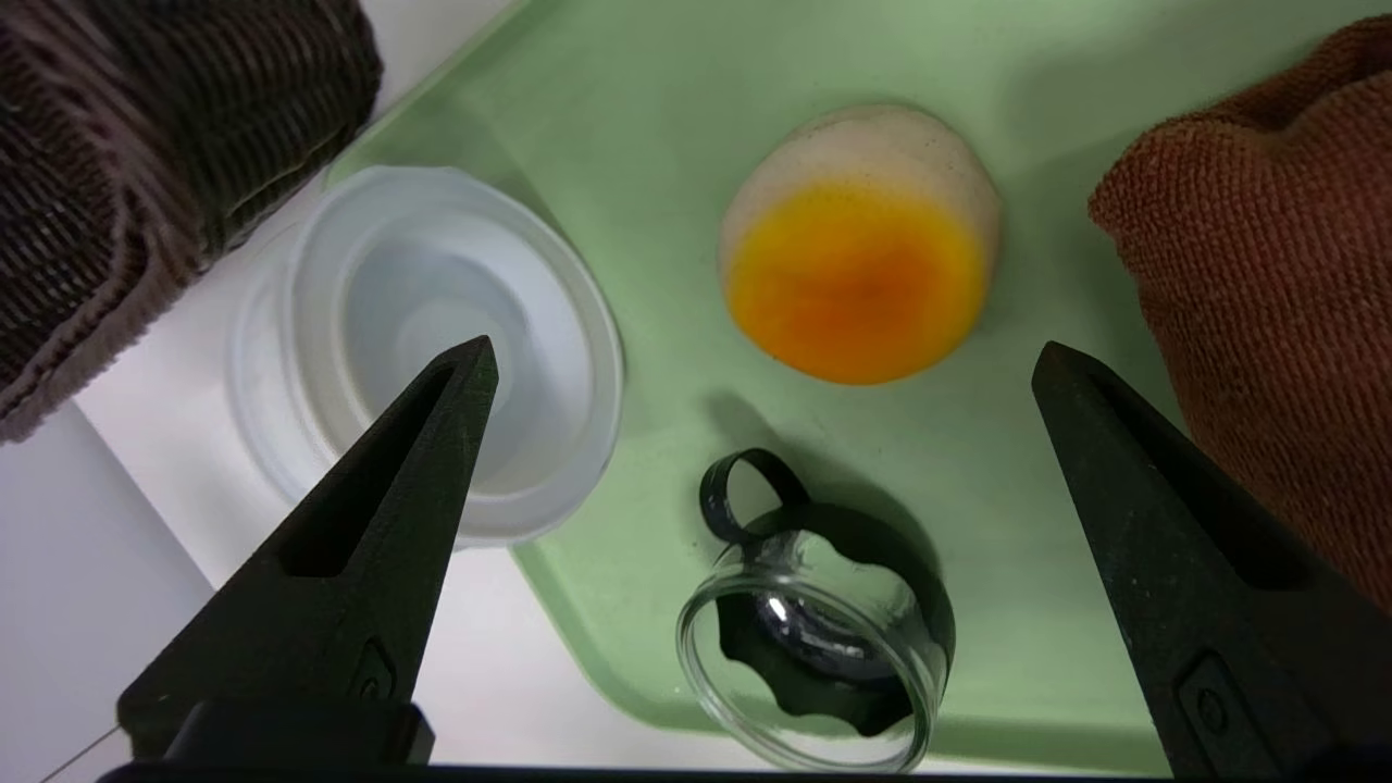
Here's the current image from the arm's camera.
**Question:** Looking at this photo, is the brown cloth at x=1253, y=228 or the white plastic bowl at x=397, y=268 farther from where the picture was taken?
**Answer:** the white plastic bowl

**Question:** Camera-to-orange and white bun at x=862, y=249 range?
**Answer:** around 15.0 cm

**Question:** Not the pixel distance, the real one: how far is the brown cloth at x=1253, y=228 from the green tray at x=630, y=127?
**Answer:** around 15.2 cm

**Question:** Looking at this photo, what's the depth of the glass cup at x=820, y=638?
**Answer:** around 23.9 cm

